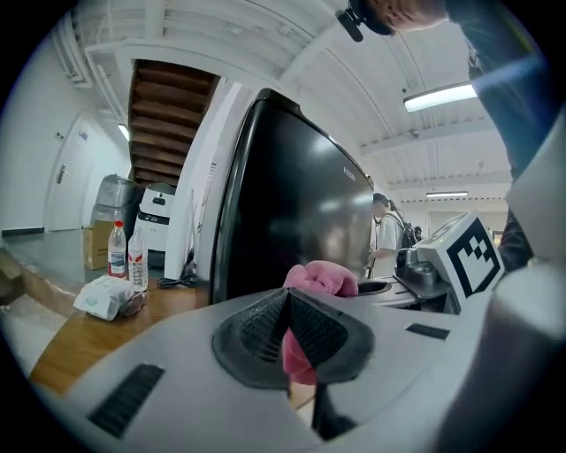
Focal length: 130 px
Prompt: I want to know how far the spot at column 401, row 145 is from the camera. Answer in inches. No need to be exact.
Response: approx. 64 in

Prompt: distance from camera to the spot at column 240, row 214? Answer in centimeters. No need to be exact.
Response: approx. 13 cm

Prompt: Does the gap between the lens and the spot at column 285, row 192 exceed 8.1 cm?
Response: yes

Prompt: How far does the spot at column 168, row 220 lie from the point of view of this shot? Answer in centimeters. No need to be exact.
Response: approx. 135 cm

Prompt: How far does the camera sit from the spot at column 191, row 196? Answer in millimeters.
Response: approx. 1151 mm

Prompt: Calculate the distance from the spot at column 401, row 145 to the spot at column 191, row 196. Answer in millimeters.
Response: approx. 3052 mm

